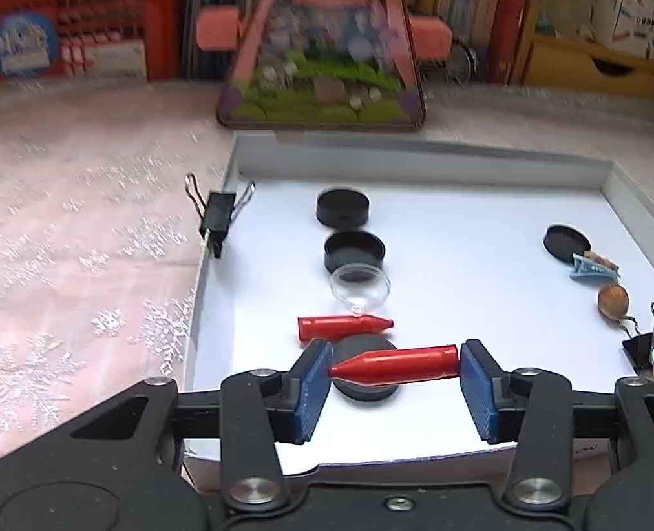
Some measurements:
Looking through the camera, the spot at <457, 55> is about 49.0 cm away.
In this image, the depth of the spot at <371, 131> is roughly 41.9 cm.
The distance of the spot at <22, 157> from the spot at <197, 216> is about 19.1 cm.
